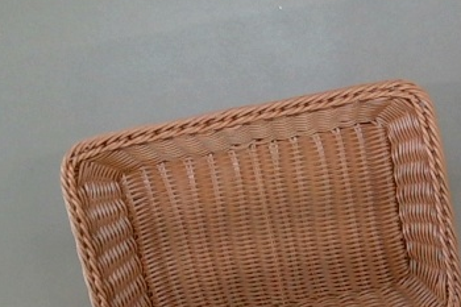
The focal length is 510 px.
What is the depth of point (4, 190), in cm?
48.9
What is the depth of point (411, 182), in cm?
47.2
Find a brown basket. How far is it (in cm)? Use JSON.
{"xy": [274, 232], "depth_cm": 49.7}
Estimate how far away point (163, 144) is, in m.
0.452
